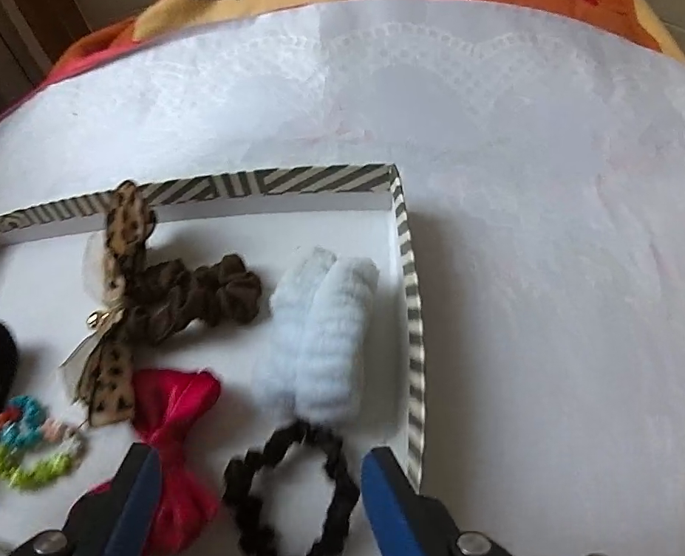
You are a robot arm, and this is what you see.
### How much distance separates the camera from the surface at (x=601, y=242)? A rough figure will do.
25 centimetres

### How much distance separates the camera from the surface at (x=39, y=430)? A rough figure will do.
20 centimetres

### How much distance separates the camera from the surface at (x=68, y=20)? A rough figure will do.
58 centimetres

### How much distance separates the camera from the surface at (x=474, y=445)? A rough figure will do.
19 centimetres

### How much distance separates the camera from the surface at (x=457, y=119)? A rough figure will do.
29 centimetres

